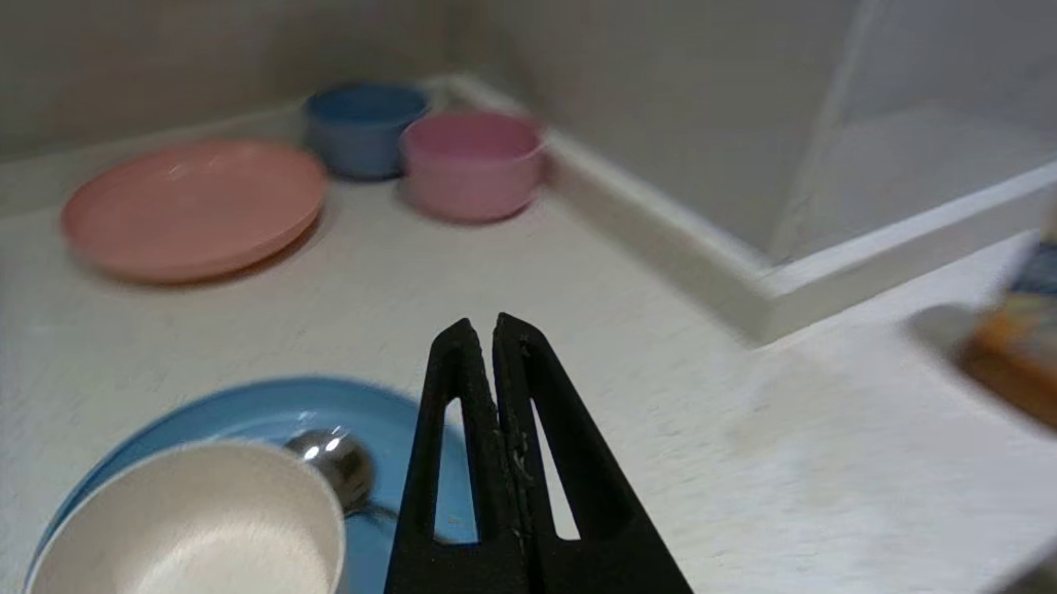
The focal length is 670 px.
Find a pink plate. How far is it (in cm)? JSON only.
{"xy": [196, 208], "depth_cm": 56.2}
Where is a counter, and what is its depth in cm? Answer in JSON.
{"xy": [714, 409], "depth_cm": 40.8}
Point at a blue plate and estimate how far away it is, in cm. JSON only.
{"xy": [253, 409], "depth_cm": 36.8}
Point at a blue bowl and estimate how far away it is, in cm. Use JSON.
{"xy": [360, 127], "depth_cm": 58.5}
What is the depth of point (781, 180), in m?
0.394
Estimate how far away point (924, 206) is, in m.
0.487
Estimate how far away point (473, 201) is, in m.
0.549
